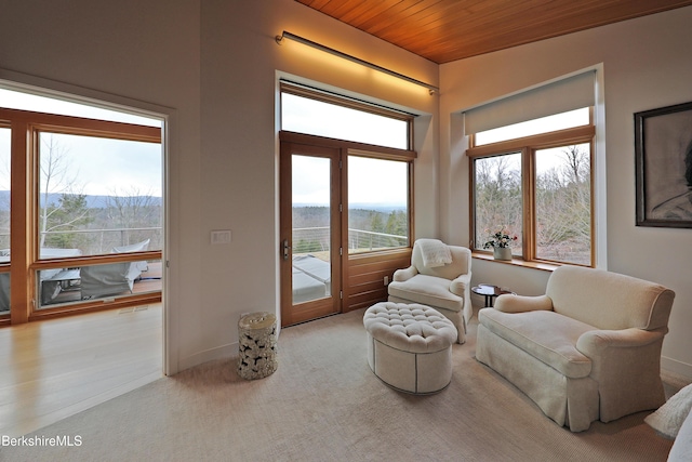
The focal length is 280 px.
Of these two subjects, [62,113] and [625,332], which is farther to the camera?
[62,113]

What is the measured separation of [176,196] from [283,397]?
1.82 meters

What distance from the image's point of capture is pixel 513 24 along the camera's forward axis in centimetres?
299

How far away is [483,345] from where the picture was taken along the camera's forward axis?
2.46 meters

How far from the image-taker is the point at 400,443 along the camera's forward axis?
5.37 feet

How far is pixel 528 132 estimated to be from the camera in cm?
354

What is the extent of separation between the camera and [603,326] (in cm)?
209

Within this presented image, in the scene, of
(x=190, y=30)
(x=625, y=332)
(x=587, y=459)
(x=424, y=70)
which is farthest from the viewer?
(x=424, y=70)

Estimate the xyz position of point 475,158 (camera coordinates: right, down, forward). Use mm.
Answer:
(1934, -1084, 4133)

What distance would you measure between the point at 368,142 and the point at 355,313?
92.7 inches

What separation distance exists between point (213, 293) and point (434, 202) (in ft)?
10.7

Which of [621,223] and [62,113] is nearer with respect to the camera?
[621,223]

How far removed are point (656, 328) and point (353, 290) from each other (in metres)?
2.80

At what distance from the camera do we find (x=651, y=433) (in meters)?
1.69

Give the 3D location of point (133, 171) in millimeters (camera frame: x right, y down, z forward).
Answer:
(-3237, -906, 4207)

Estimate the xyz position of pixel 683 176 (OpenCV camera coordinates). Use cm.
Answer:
(285, -46, 233)

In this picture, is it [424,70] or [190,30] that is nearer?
[190,30]

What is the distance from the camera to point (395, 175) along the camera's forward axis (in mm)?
4234

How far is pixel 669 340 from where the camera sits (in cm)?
241

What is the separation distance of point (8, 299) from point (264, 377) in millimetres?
3554

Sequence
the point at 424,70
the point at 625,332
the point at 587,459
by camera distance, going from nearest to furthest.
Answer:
1. the point at 587,459
2. the point at 625,332
3. the point at 424,70

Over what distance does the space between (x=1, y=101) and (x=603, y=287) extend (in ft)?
20.9

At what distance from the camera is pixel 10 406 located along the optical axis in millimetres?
1912
